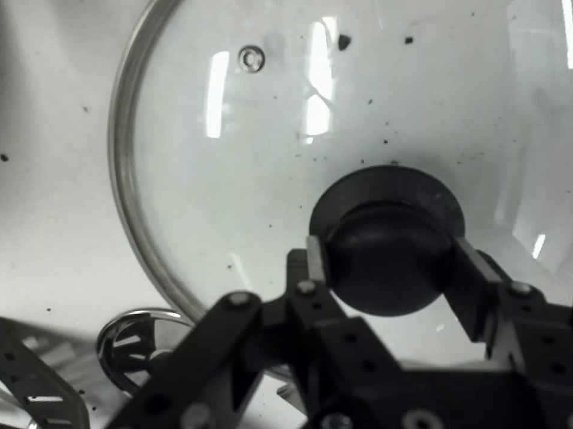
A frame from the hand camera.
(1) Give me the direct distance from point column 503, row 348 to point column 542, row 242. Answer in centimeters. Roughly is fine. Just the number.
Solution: 13
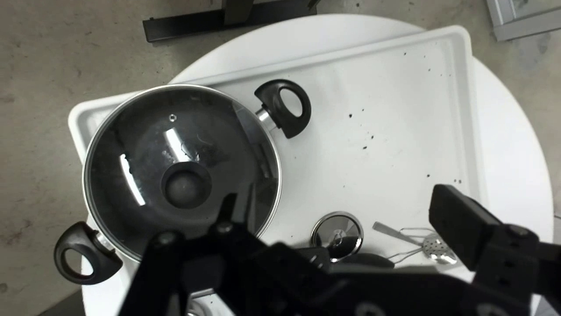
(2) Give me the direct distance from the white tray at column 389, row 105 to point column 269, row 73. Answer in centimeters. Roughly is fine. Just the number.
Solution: 22
